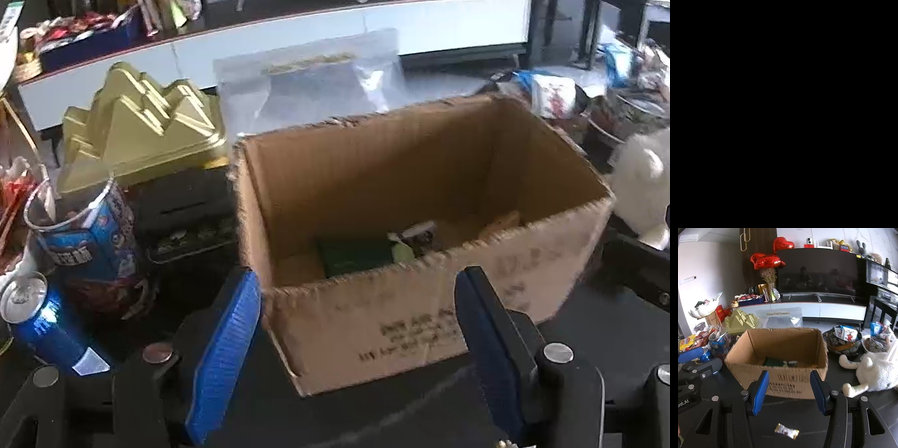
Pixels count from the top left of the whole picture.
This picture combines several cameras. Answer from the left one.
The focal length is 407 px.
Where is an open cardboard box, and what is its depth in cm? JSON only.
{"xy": [414, 170], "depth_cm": 35.9}
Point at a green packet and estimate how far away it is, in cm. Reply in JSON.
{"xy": [354, 253], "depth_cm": 36.8}
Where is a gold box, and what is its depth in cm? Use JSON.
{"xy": [144, 130], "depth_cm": 37.5}
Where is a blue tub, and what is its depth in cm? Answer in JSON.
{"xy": [90, 236], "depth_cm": 27.5}
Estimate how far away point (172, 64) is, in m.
1.214
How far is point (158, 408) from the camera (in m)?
0.060
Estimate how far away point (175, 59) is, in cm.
120.9
